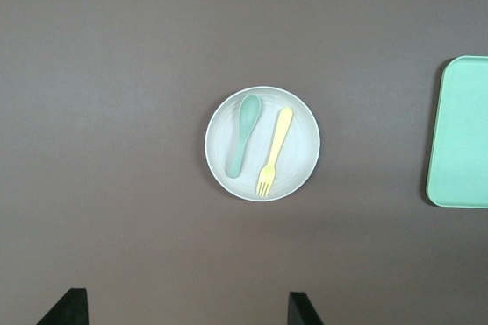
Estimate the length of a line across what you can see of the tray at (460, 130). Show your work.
Physical size ≈ 26.5 cm
Opposite edges: (456, 58), (456, 207)
Size in pixels = 207 − 58 = 149 px
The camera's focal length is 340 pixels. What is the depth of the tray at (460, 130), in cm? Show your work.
Depth = focal length × physical size ÷ size in pixels = 340 × 26.5 ÷ 149 = 60.5 cm
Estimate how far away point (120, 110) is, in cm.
60.2
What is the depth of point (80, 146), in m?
0.611
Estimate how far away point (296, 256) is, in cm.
64.2
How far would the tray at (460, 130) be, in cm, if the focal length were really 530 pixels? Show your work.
Depth = focal length × physical size ÷ size in pixels = 530 × 26.5 ÷ 149 = 94.3 cm
